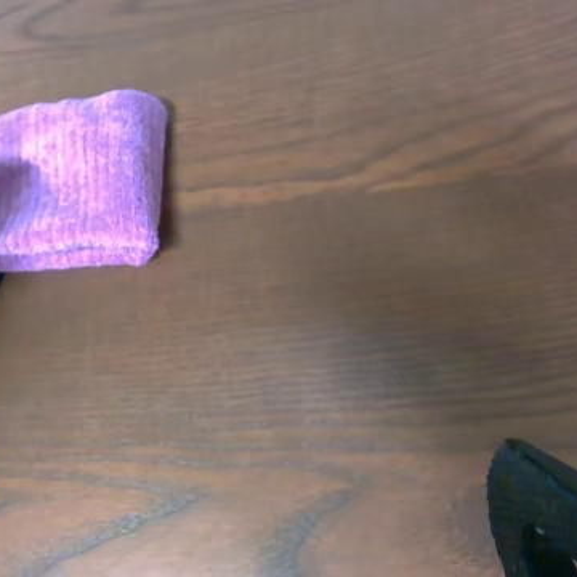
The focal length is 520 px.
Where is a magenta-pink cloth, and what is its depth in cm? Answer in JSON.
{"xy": [56, 209], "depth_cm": 33.8}
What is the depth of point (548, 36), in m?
0.360
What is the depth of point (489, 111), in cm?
34.3
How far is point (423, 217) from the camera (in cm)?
31.9
